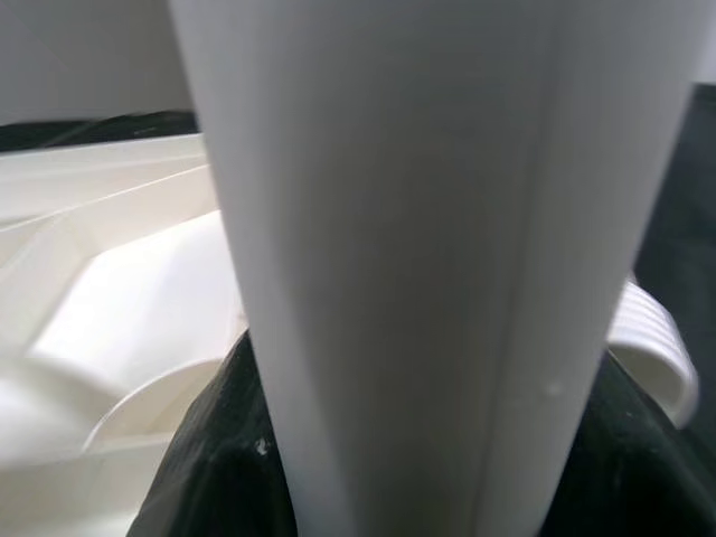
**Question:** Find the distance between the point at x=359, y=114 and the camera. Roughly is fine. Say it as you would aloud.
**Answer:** Five centimetres.

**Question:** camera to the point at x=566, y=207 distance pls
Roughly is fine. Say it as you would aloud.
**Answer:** Five centimetres.

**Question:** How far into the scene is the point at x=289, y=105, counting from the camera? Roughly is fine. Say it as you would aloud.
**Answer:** Five centimetres.

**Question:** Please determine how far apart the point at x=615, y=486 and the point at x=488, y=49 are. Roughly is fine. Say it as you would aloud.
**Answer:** Six centimetres.

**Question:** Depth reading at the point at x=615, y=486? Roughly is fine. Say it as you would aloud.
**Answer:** Six centimetres.

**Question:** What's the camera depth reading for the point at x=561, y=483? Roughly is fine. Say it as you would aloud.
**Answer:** Six centimetres.

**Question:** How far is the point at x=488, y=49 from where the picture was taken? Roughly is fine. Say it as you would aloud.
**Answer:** Four centimetres.

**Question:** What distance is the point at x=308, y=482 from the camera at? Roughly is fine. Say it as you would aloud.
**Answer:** Six centimetres.

